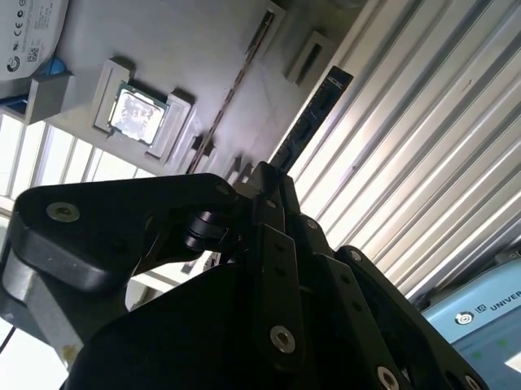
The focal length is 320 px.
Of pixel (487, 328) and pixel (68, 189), pixel (487, 328) is lower.
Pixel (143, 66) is 0.0 in above the tabletop.
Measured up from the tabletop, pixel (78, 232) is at 7.5 in.
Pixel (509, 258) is 0.9 in above the tabletop.
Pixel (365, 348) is 8.1 in above the tabletop.
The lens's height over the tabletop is 9.8 in.
